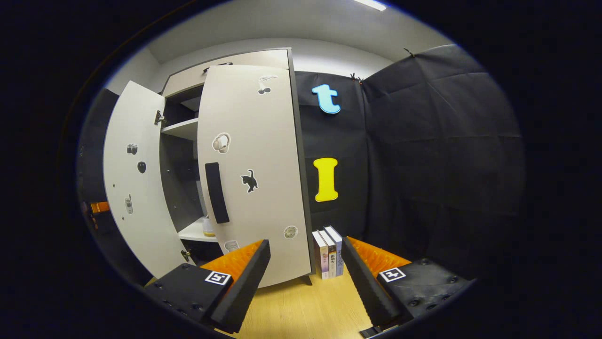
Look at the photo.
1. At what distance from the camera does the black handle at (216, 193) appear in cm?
The picture puts the black handle at (216, 193) at a depth of 30.7 cm.
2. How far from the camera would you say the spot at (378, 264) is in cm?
The picture puts the spot at (378, 264) at a depth of 7.8 cm.
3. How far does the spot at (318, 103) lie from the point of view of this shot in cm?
From where the picture was taken, the spot at (318, 103) is about 93.2 cm away.
